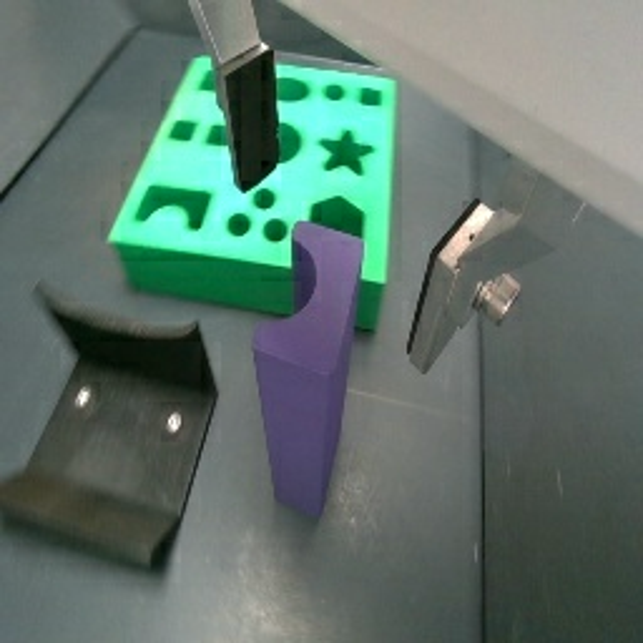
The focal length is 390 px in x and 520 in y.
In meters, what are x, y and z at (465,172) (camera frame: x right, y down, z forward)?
(0.173, -0.128, 0.444)

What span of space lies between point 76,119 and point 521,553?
56.7cm

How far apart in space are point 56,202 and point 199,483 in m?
0.29

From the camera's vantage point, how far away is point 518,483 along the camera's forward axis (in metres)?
0.26

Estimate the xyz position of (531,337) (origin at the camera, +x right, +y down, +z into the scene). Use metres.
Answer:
(0.166, 0.009, 0.297)

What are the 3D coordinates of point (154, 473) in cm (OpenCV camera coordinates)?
(-11.4, 8.1, 27.8)

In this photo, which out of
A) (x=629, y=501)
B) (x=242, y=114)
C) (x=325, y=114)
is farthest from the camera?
(x=325, y=114)

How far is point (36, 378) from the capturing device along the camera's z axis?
319mm

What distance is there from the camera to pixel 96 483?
0.27 metres

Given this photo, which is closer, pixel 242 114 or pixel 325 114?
pixel 242 114

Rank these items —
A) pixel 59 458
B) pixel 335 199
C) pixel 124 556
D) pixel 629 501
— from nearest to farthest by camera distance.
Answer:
pixel 629 501 < pixel 124 556 < pixel 59 458 < pixel 335 199

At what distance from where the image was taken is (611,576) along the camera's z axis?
0.20m

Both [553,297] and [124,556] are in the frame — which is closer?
[124,556]

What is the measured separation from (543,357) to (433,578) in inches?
5.58

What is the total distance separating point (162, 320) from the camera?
347 mm

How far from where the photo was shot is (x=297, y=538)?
26.7 centimetres

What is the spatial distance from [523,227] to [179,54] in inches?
22.96

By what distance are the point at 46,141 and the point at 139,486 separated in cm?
36.3

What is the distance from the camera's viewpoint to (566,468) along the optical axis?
0.24 meters

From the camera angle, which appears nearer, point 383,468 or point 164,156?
point 383,468

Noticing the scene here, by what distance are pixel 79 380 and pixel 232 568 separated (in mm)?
168

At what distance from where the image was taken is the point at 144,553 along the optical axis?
0.23 meters

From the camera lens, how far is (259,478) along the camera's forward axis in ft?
0.94
